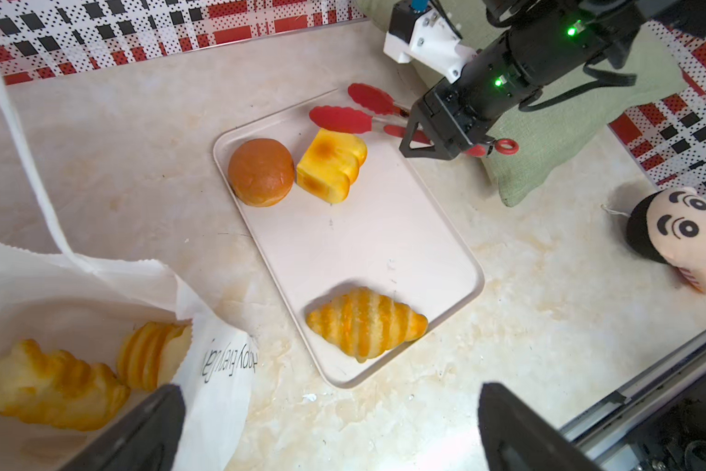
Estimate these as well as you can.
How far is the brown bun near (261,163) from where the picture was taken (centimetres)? The picture puts the brown bun near (261,163) at a depth of 42.2 cm.
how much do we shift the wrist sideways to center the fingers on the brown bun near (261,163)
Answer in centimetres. The side offset from the fingertips to the brown bun near (261,163) works out to 9.1 cm to the left.
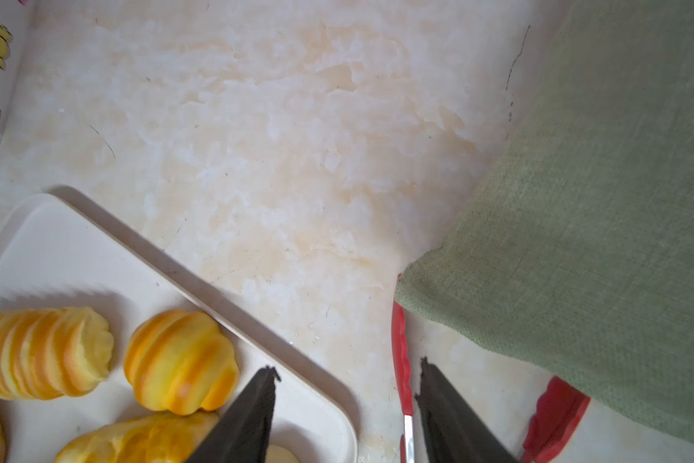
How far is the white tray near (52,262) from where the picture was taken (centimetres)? The picture puts the white tray near (52,262) at a depth of 25.9 cm.
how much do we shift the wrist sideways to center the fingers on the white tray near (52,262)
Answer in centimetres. The side offset from the fingertips to the white tray near (52,262) works out to 28.4 cm to the left.
